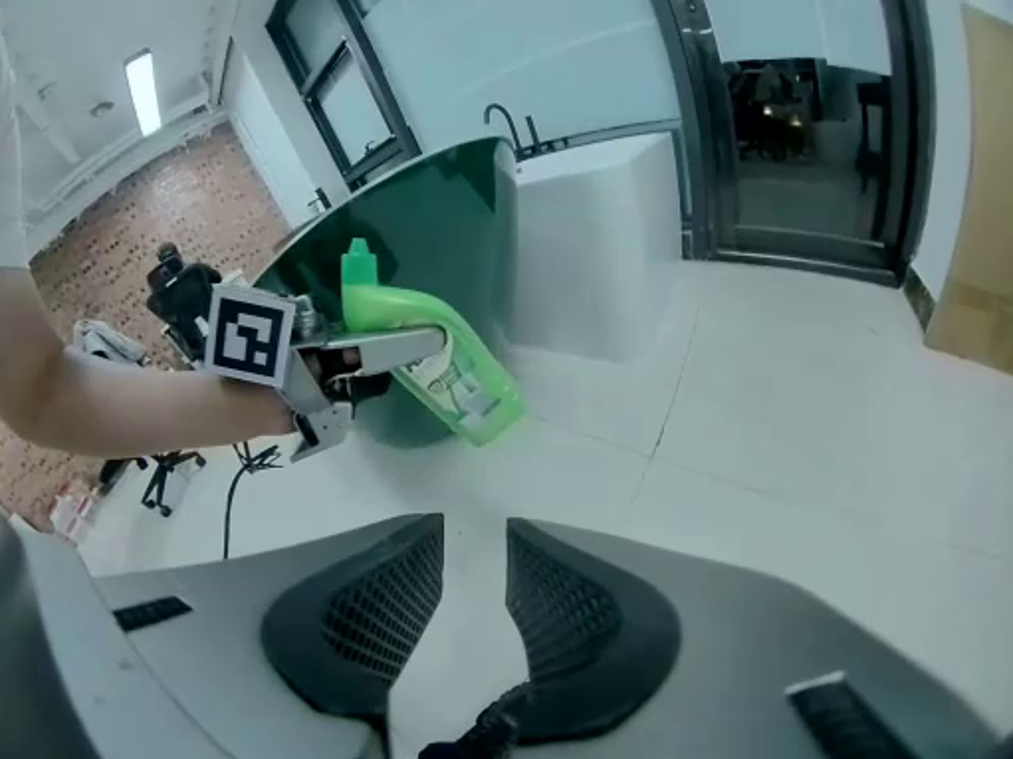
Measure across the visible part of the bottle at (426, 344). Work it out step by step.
Actual size ≈ 23.8 cm
Endpoints: (342, 260), (509, 427)
Size in pixels = √((509 - 342)² + (427 - 260)²) = 236 px
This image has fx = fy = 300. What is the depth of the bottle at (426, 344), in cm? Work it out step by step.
Distance from the camera = focal length · actual size / size in pixels = 300 · 23.8 / 236 = 30.3 cm
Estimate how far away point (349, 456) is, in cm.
98.4
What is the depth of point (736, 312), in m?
0.814
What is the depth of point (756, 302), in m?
0.805
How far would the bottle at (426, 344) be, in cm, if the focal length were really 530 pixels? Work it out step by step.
Distance from the camera = focal length · actual size / size in pixels = 530 · 23.8 / 236 = 53.4 cm
